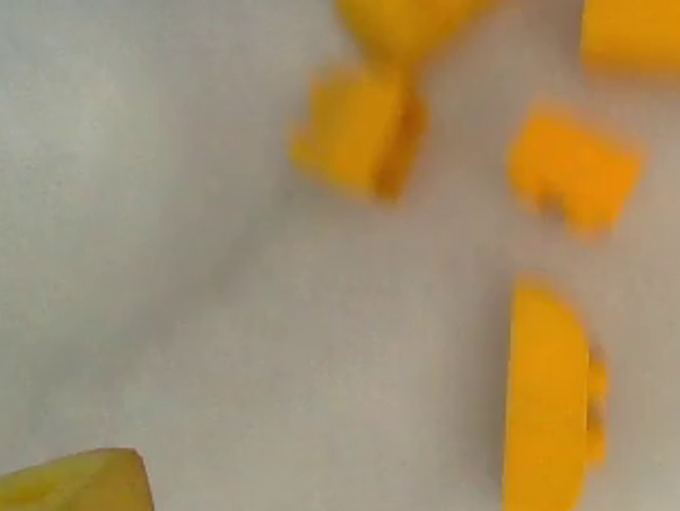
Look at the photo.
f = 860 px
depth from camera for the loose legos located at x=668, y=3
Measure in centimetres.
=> 19.8 centimetres
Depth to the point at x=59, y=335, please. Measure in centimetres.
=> 28.0 centimetres
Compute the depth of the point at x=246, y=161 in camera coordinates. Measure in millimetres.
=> 264 millimetres
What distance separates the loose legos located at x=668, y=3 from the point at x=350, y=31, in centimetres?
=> 9.4 centimetres
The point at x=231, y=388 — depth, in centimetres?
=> 26.2 centimetres
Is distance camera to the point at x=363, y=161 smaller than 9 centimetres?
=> no
